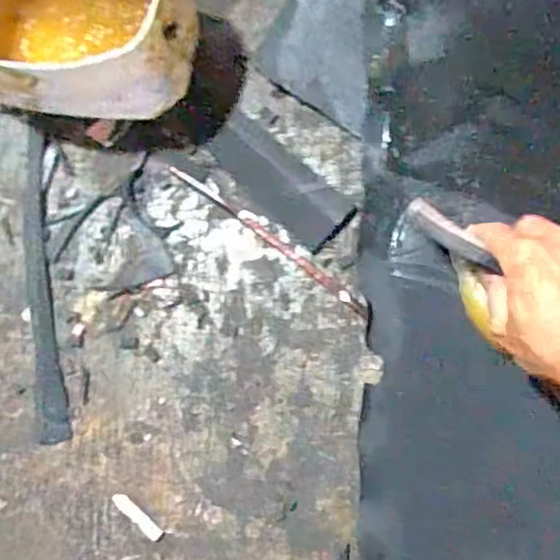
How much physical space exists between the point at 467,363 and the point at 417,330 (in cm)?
4.5

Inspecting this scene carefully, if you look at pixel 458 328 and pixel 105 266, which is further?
pixel 105 266

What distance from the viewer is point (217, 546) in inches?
18.46

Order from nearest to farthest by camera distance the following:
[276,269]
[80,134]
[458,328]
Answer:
[458,328], [276,269], [80,134]

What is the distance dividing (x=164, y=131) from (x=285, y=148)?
10.3 centimetres

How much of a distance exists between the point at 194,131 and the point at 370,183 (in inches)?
6.12

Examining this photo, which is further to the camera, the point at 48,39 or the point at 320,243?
the point at 48,39

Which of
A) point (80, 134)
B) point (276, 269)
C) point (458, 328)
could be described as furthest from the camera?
point (80, 134)

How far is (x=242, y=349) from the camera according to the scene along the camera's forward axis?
0.495 metres

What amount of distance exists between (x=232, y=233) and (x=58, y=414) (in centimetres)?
21.2

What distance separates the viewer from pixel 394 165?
1.561ft

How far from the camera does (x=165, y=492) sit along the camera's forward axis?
0.485 metres

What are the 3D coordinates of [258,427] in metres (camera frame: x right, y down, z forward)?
(-0.017, 0.120, 0.481)

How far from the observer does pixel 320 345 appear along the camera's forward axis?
47.9 centimetres

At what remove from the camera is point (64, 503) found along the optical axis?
50.3 centimetres

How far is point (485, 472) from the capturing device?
43.1 centimetres

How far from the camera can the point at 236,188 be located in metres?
0.513

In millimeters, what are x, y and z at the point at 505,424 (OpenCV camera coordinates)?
(169, 108, 432)

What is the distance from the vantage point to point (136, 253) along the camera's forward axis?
0.524 metres

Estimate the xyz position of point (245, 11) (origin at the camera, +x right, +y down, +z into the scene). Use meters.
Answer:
(-0.027, -0.221, 0.541)

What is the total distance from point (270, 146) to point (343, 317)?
0.153m

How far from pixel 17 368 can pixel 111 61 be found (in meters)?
0.268
